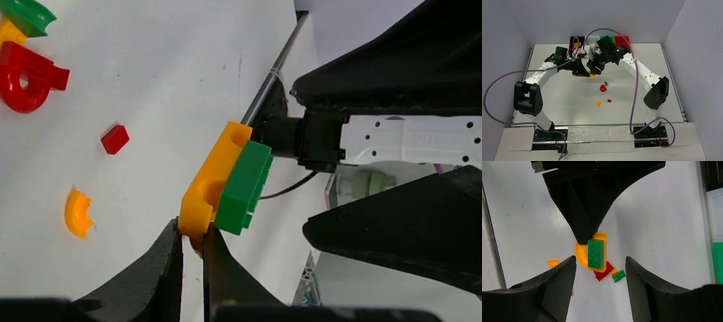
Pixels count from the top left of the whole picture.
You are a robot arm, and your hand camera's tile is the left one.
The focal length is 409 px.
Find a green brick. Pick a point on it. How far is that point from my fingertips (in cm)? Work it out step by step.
Where the fingertips would meet: at (193, 228), depth: about 14.9 cm
Green brick: at (245, 188), depth: about 12.6 cm
Forward = object depth - fingertip depth = 12.6 - 14.9 = -2.3 cm
Right of the fingertips: about 1.7 cm
Down from the fingertips: about -1.5 cm
Distance = sqrt(forward^2 + right^2 + down^2) = sqrt((-2.3)^2 + 1.7^2 + (-1.5)^2) = 3.2 cm
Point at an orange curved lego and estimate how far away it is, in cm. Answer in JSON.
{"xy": [209, 188], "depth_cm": 12.7}
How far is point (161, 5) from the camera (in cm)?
40.3
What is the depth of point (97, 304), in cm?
7.4
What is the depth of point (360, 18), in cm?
73.0
